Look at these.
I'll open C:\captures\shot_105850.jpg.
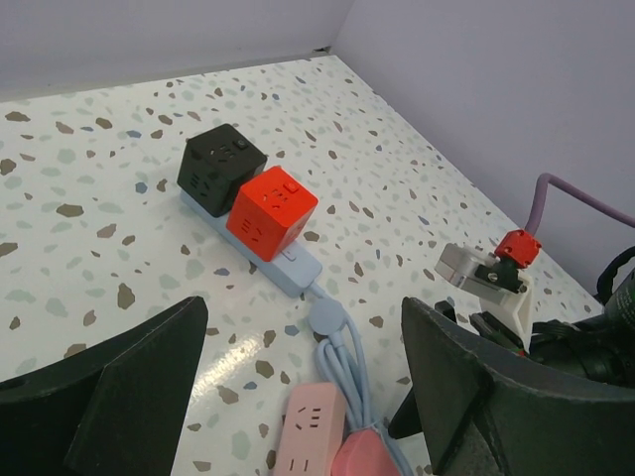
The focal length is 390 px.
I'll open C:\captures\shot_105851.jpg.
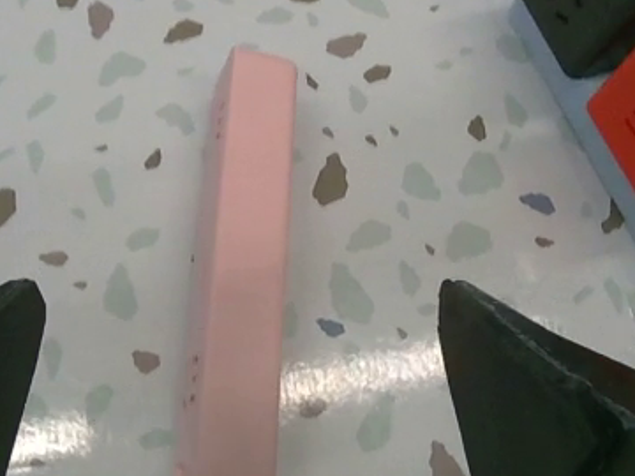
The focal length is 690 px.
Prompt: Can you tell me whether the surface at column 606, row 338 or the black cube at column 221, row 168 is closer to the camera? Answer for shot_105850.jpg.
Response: The surface at column 606, row 338

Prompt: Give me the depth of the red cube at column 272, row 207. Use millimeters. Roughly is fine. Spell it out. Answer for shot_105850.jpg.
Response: Three hundred fifty-six millimetres

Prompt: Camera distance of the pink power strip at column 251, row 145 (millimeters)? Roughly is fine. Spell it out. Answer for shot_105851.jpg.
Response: Two hundred fifty-three millimetres

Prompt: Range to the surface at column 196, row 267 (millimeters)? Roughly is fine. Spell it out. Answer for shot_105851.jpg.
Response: Two hundred sixty-eight millimetres

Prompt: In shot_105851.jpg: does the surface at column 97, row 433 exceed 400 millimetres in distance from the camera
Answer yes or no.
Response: No

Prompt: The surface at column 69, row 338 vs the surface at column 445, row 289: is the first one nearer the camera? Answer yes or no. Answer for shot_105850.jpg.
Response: Yes

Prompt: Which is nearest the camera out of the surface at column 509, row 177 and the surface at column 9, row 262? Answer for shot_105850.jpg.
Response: The surface at column 9, row 262

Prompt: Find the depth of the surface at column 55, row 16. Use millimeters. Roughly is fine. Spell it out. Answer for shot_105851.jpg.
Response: Three hundred eight millimetres

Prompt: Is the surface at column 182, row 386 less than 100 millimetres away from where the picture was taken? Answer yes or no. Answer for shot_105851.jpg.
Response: No

